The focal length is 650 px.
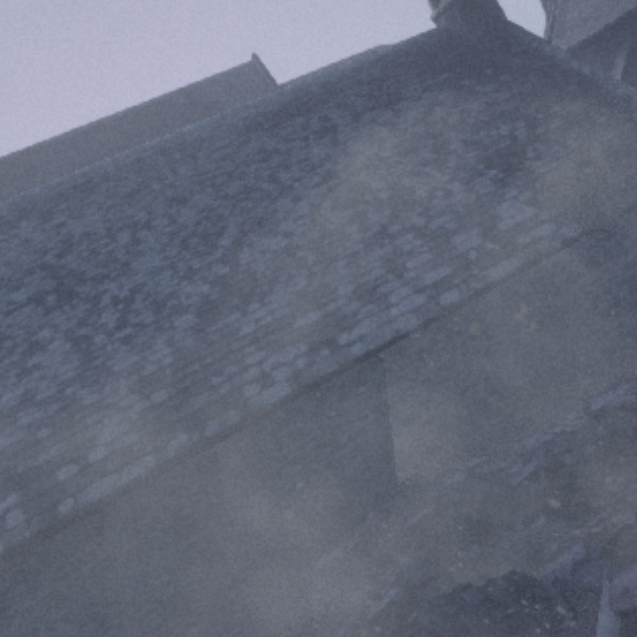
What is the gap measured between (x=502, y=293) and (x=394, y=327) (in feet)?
7.73

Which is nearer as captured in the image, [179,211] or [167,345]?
[167,345]

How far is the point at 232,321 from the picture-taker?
1330 centimetres

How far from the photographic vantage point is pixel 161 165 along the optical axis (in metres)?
17.2

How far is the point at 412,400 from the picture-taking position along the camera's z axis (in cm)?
1254

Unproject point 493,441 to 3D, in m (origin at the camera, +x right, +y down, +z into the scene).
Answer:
(3.41, 2.30, 12.33)

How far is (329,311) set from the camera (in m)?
12.9

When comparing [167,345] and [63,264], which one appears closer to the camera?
[167,345]

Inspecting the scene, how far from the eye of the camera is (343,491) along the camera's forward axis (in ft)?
40.9

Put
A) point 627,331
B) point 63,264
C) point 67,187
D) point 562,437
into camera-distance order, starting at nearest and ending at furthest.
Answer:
point 562,437, point 627,331, point 63,264, point 67,187

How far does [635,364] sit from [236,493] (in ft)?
25.6

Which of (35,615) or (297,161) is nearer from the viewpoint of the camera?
(35,615)

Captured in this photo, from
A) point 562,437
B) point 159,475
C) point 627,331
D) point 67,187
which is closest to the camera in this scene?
point 562,437

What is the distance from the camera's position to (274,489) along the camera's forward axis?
40.2ft

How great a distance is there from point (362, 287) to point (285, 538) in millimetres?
4792

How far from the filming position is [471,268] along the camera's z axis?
41.9ft

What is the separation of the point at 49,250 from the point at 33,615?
25.2 feet

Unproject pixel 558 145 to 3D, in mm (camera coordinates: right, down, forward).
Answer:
(5735, -4144, 14387)

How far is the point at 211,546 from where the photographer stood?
39.9 feet

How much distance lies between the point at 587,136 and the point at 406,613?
36.8ft

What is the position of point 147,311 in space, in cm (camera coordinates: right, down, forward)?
(-332, -24, 1395)

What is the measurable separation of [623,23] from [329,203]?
12801 mm

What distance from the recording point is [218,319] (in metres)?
13.4
